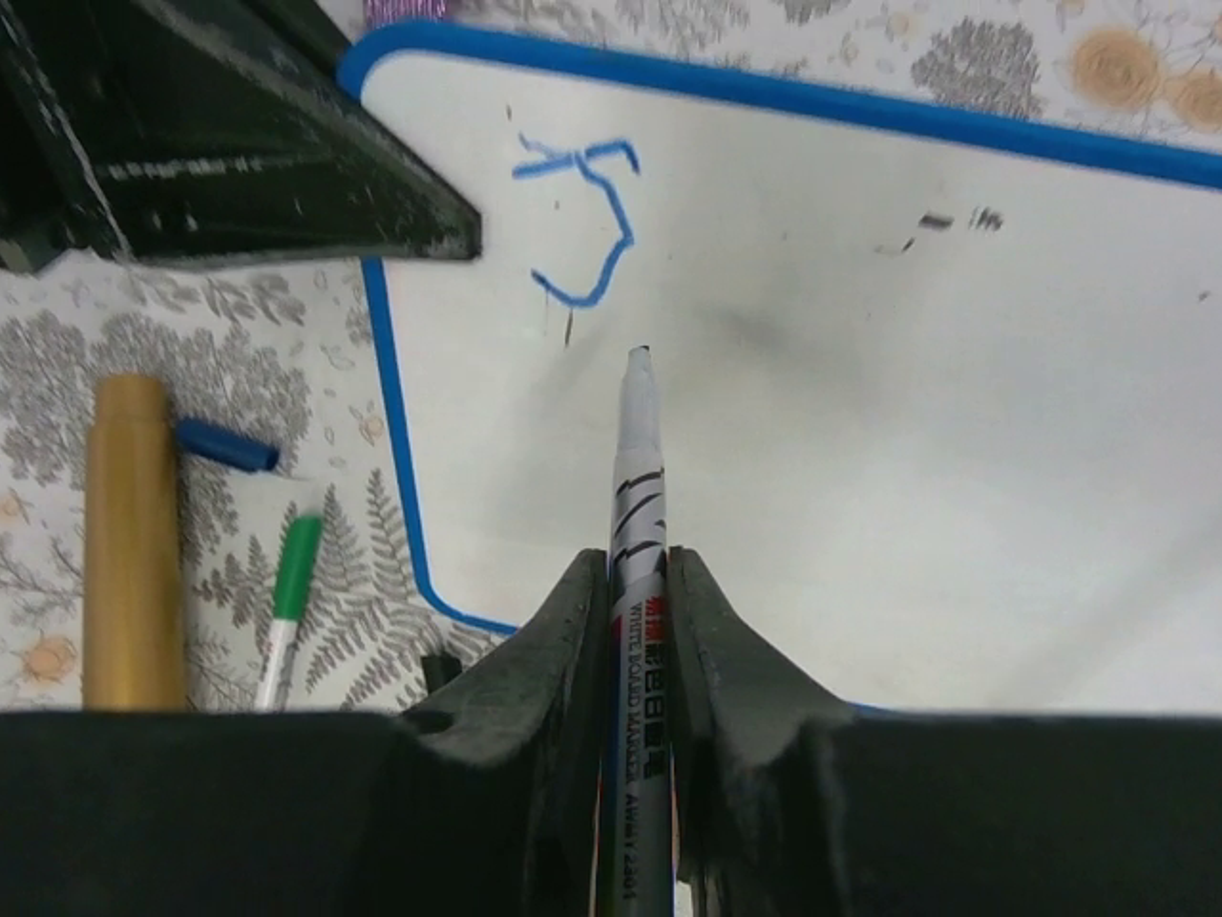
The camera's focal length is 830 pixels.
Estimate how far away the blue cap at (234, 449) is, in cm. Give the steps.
Real size ≈ 4.4 cm
Edge pixels: (176, 430), (278, 464)
Size in pixels = √((278 - 176)² + (464 - 430)²) = 108 px
Distance = focal length · real size / size in pixels = 830 · 4.4 / 108 = 33.8 cm
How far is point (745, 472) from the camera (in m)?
0.234
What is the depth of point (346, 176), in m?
0.182
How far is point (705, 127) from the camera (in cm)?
16.8
